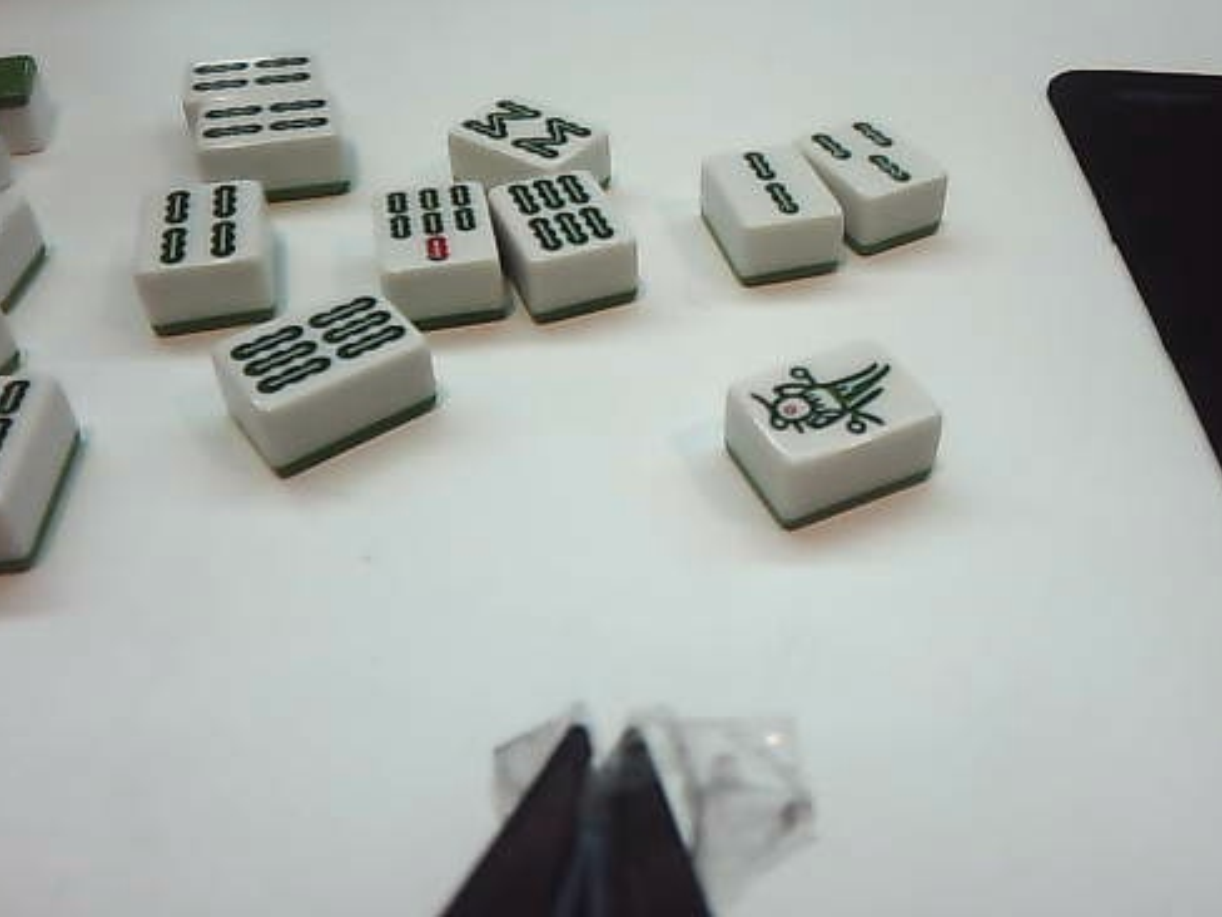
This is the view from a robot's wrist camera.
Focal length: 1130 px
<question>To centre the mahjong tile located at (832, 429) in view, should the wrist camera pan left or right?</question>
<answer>right</answer>
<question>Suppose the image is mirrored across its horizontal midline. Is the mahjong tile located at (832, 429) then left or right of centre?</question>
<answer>right</answer>
